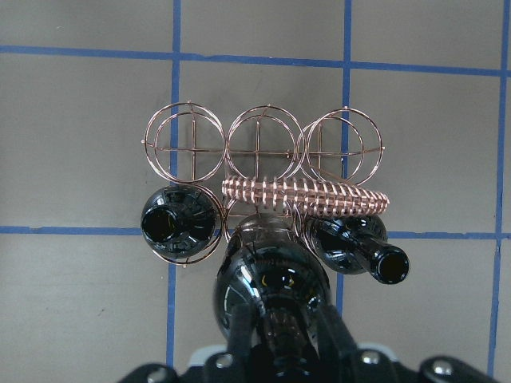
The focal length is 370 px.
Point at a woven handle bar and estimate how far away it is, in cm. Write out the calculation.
Location: (303, 199)
Endpoints: (222, 188), (387, 205)
Size in the image = √((387 − 222)² + (205 − 188)²) = 166 px
Physical size ≈ 9.1 cm
Distance from the camera = focal length × physical size ÷ size in the image = 370 × 9.1 ÷ 166 = 20.3 cm
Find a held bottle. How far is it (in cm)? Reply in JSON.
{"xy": [271, 275], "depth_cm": 19.5}
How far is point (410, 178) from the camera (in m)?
0.526
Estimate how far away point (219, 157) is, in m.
0.504
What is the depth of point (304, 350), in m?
0.133
